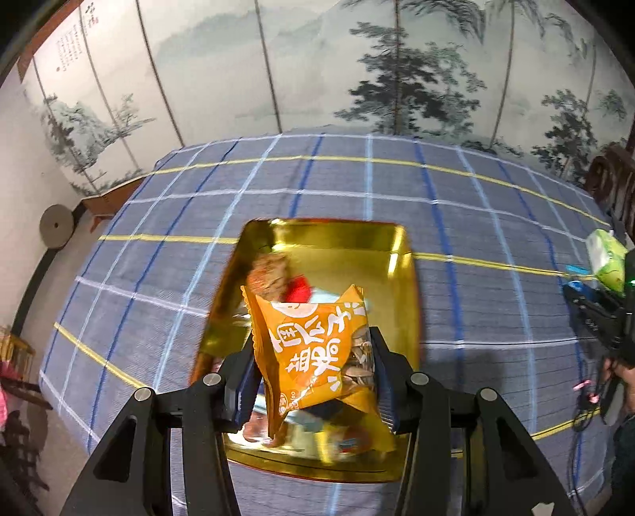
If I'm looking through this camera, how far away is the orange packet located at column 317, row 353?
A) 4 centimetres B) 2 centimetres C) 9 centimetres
C)
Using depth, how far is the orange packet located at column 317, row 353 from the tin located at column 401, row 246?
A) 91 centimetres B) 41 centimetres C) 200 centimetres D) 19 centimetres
D)
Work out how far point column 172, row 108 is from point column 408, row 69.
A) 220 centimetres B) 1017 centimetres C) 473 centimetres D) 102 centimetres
D)
